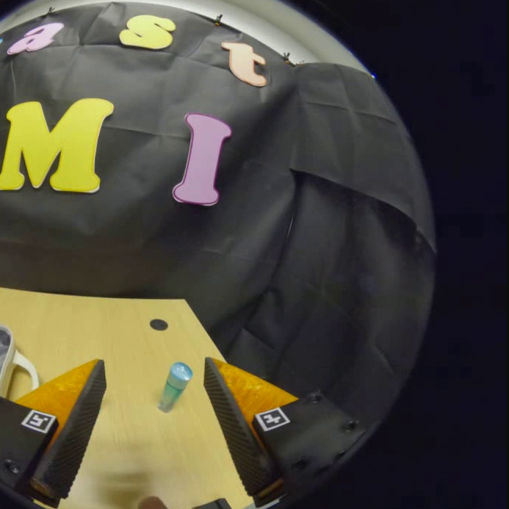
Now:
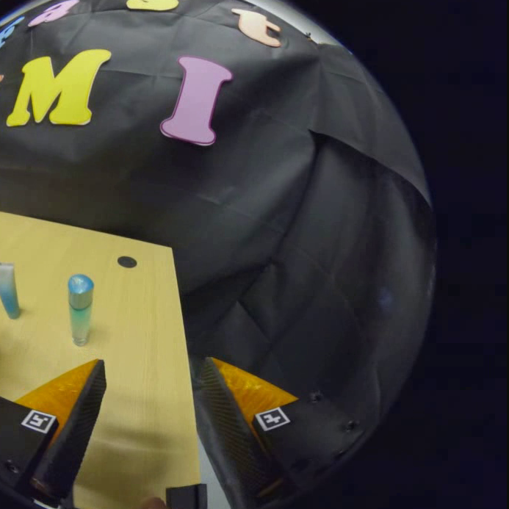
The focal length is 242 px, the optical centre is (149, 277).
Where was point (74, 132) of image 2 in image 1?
[82, 201]
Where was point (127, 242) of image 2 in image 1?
[149, 303]
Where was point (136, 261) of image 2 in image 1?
[167, 323]
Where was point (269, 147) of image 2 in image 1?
[259, 194]
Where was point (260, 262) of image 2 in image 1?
[259, 295]
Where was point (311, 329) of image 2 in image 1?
[317, 340]
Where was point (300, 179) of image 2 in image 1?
[283, 216]
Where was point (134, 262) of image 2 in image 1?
[165, 324]
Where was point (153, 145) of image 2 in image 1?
[165, 211]
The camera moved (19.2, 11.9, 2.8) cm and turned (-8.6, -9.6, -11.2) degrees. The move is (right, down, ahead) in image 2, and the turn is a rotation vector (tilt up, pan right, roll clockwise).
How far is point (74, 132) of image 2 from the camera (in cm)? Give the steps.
Match in image 1: (82, 201)
Lens distortion: too large to triangulate
Depth: about 57.0 cm
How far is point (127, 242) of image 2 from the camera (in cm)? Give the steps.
Match in image 1: (149, 303)
Lens distortion: too large to triangulate
Depth: about 76.3 cm
